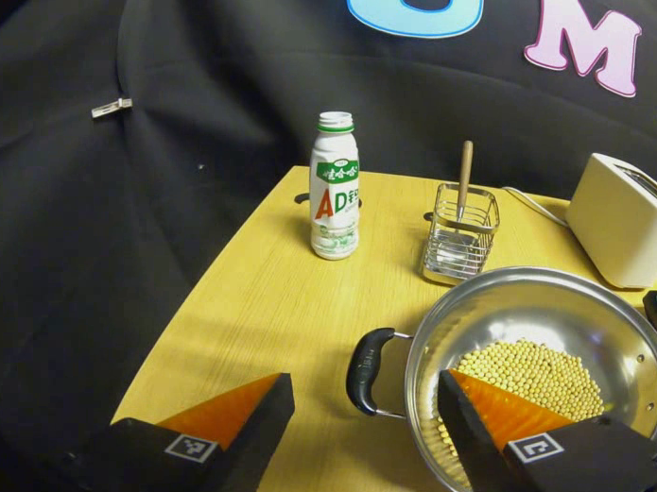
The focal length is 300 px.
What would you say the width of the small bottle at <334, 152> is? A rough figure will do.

5 cm

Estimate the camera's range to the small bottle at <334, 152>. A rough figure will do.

30 cm

